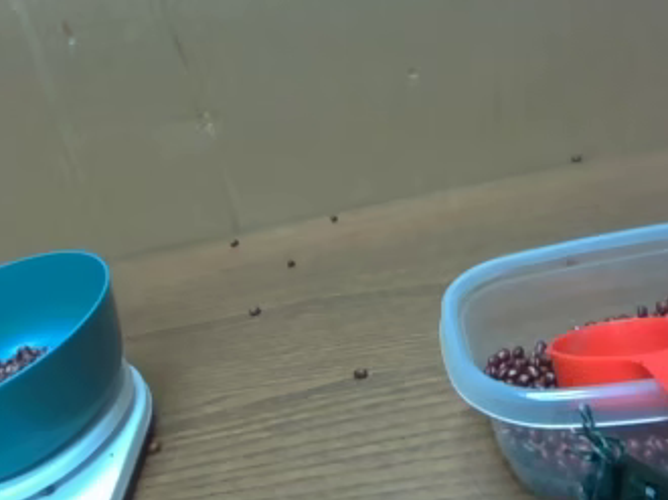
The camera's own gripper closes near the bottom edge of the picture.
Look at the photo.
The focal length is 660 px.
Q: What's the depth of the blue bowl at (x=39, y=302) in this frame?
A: The photo places the blue bowl at (x=39, y=302) at a depth of 0.454 m.
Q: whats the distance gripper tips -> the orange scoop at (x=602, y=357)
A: Distance from the claw tips to the orange scoop at (x=602, y=357) is estimated at 0.217 m.
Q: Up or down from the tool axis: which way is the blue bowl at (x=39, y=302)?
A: In the tool frame, the vertical direction toward the blue bowl at (x=39, y=302) is down.
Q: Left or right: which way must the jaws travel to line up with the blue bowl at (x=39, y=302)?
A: To bring the tool in line with the blue bowl at (x=39, y=302), nudge it left.
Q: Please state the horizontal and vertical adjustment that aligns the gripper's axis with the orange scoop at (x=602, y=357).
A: Aligning the claw with the orange scoop at (x=602, y=357) in the gripper's own frame takes 0.133 m to the right and 0.081 m down.
